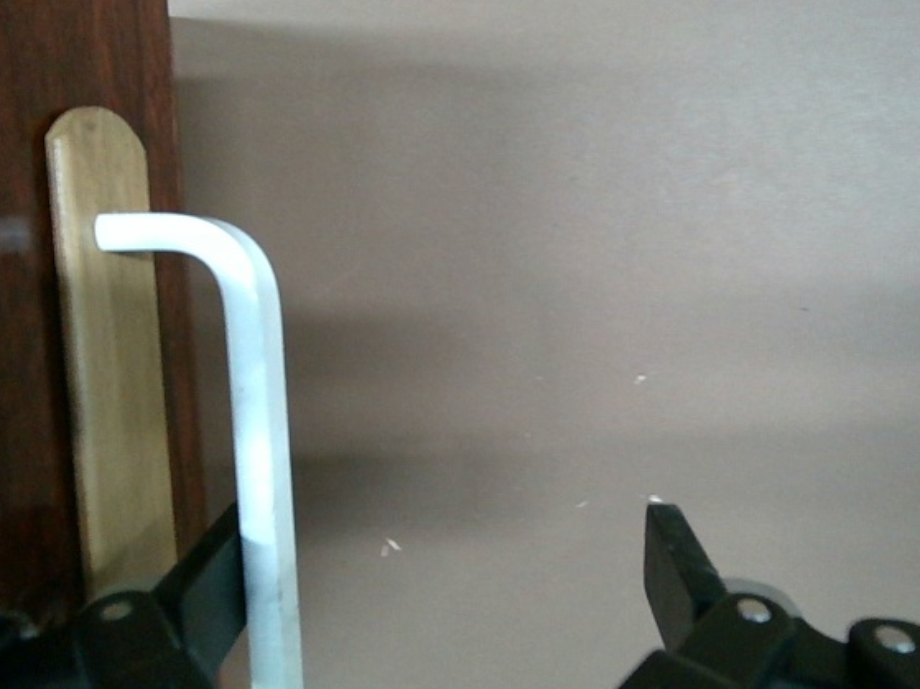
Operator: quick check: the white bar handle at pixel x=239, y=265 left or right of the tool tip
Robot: Left.
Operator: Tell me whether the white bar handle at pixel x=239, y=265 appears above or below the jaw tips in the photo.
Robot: Above.
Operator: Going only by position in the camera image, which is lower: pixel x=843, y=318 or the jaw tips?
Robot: The jaw tips.
